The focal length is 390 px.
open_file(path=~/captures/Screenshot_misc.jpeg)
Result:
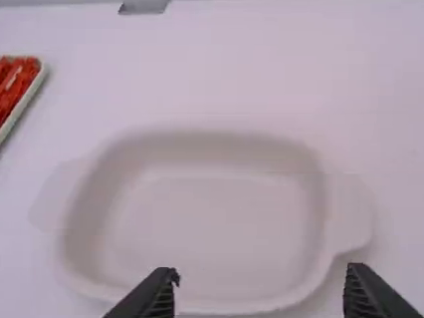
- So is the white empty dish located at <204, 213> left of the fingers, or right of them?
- Left.
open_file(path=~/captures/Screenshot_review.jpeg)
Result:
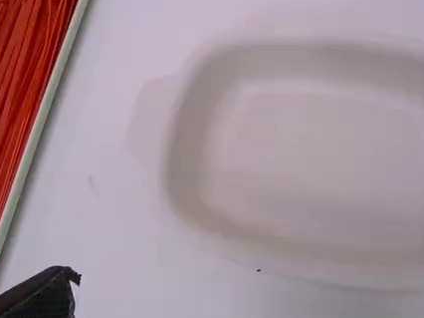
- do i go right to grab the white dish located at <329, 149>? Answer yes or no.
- Yes.
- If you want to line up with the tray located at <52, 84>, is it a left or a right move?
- Left.
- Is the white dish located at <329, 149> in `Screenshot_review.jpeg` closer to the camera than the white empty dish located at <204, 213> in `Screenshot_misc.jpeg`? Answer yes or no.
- Yes.
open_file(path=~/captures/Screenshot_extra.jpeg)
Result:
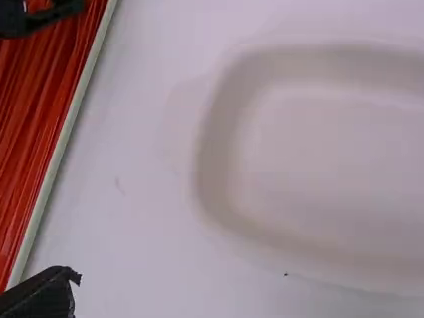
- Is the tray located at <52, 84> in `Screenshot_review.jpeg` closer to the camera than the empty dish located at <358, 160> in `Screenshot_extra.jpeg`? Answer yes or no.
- No.
